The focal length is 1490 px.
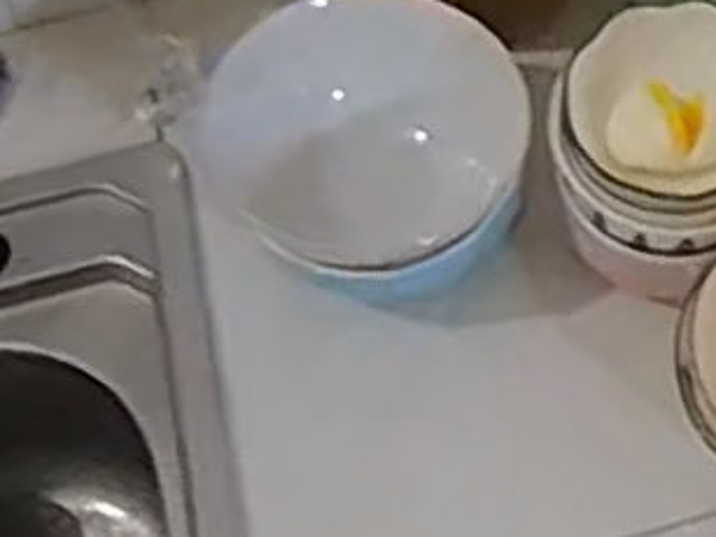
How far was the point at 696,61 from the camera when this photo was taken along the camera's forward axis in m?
0.647

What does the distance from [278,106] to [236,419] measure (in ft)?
0.492

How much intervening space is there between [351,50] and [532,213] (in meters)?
0.119

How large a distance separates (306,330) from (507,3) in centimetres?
20.6

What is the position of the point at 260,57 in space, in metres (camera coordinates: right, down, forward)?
(-0.045, -0.098, 0.708)

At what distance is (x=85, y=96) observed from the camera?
2.758ft

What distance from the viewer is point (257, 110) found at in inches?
28.30

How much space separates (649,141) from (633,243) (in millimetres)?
47

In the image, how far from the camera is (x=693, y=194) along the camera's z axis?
0.645 metres

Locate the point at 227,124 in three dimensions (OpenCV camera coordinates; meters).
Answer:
(-0.059, -0.067, 0.715)

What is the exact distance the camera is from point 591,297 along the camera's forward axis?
0.728 meters

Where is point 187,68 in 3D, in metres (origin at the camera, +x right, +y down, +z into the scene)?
(-0.084, -0.100, 0.771)

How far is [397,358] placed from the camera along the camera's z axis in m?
0.734

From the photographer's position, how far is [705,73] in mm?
646

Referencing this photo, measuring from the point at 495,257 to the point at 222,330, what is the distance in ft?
0.446

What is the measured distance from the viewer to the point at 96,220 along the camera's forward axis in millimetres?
802

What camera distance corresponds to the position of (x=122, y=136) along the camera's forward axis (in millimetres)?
819
